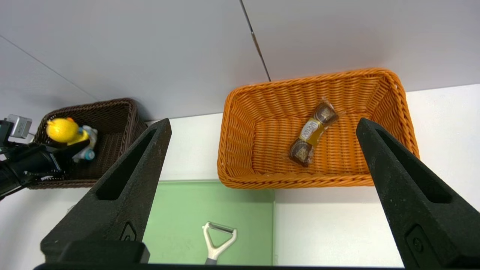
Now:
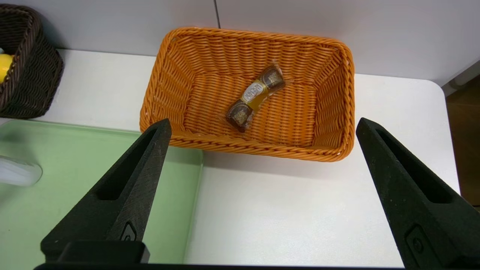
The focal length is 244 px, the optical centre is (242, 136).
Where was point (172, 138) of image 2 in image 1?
[246, 182]
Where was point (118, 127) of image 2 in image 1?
[198, 177]
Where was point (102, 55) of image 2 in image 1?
[178, 120]
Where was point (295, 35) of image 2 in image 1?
[339, 73]
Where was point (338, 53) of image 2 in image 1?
[384, 79]
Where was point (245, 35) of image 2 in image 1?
[293, 82]
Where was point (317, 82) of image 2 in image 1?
[370, 109]
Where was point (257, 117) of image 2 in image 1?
[317, 151]
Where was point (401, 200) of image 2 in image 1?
on the gripper
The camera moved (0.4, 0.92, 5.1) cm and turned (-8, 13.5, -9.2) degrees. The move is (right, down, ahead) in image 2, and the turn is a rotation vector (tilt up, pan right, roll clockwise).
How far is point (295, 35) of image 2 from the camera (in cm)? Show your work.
Same point in image 1: (339, 73)
Lens distortion: small
Corrected for the turn = (339, 73) rotated by (8, -13.5, 9.2) degrees = (291, 52)
Shift in y = 52 - 35 = 17 px
Pixels from centre = 52 - 136 = -84 px
Depth = (focal length * move down - pixels from centre * move ahead) / shift = (244 * 0.92 - (-84) * 5.1) / 17 = (224.48 - (-428.4)) / 17 = 652.88 / 17 = 38.4 cm
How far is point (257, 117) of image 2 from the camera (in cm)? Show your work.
Same point in image 1: (317, 151)
Lens distortion: small
Corrected for the turn = (317, 151) rotated by (8, -13.5, 9.2) degrees = (257, 124)
Shift in y = 124 - 117 = 7 px, too small to triangulate
Depth by eye: about 41.7 cm
